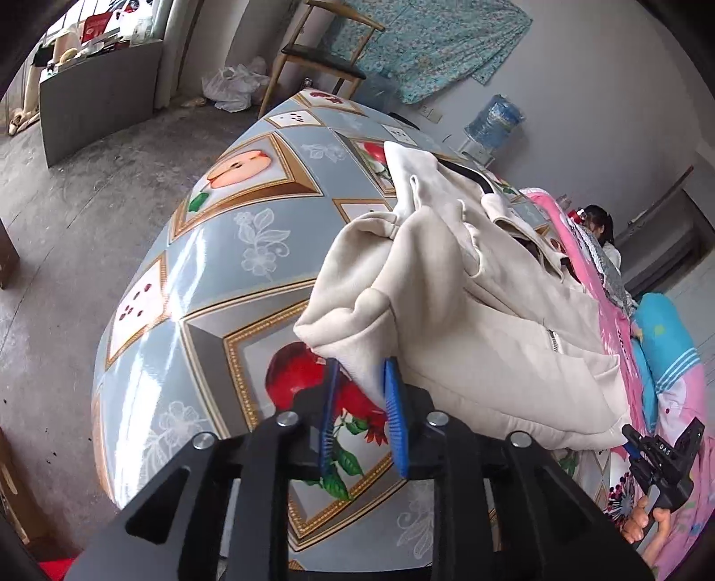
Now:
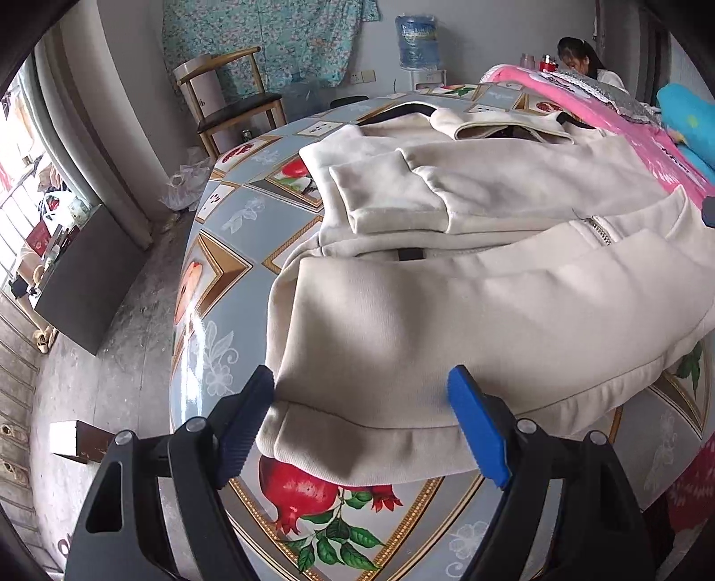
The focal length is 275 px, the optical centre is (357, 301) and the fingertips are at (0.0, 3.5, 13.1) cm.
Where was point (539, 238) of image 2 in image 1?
[517, 320]
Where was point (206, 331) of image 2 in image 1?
[261, 214]
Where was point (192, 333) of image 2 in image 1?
[241, 205]
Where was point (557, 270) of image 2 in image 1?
[522, 344]
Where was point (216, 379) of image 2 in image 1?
[257, 259]
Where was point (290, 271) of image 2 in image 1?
[369, 223]
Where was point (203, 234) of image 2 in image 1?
[277, 137]
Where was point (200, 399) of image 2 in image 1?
[229, 267]
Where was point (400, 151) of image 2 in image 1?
[461, 203]
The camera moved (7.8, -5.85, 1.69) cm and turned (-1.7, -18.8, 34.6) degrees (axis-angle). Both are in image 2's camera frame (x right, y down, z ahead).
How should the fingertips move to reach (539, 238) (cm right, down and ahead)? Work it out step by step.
In image 1: (517, 320)
Lens distortion: noticeable, but triangulation still works here
With the camera's turn undone = (517, 320) rotated by (1.7, 18.8, -34.6) degrees = (640, 161)
Shift in x = 640 - 539 = 101 px
Pixels from centre = 640 - 357 = 283 px
Depth = (focal length * move right - pixels from centre * move ahead) / shift = (275 * 7.8 - 283 * 1.69) / 101 = (2145 - 478.27) / 101 = 1666.73 / 101 = 16.5 cm
Right of the camera: about 13.3 cm
Down from the camera: about -4.5 cm
From the fingertips = (right, down, depth) - fingertips = (13.3, -4.5, 16.5) - (0.0, 3.5, 13.1) = (13.3, -8.0, 3.4) cm
Between the fingers? no
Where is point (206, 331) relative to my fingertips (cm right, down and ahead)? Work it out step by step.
In image 1: (261, 214)
Lens distortion: too large to triangulate
Estimated depth: about 18.4 cm
Right of the camera: about -11.4 cm
Down from the camera: about 2.3 cm
From the fingertips = (right, down, depth) - fingertips = (-11.4, 2.3, 18.4) - (0.0, 3.5, 13.1) = (-11.4, -1.2, 5.3) cm
Between the fingers? no
